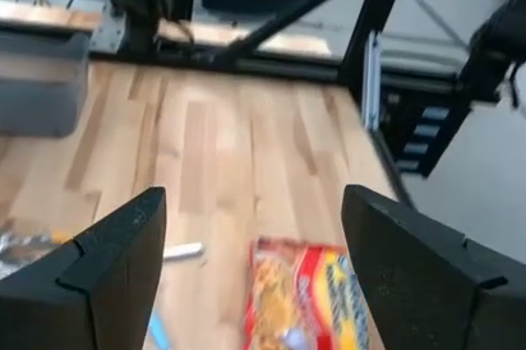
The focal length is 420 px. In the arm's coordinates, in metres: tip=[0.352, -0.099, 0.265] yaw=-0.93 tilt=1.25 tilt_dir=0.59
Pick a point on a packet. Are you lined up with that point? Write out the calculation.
Packet: at (307, 313)
Spot straight below the gripper: below the picture
Gap right in the picture ≈ 0.099 m
Gap up in the picture ≈ 0.101 m
Picture right, in the arm's axes = (cos(yaw), sin(yaw)) = (cos(-0.93), sin(-0.93)) = (0.598, -0.802)
Picture up, in the arm's axes = (-sin(yaw), cos(yaw)) = (0.802, 0.598)
Move = gap right × picture right + gap up × picture up = 0.099 × (0.598, -0.802) + 0.101 × (0.802, 0.598) = (0.140, -0.019) m
Goal = tip + move = (0.352, -0.099) + (0.140, -0.019) = (0.492, -0.118) m
Length of the move = √(0.140² + (-0.019)²) = 0.141 m
Lined up (within 0.02 m)? 0.141 ≥ 0.02, so no
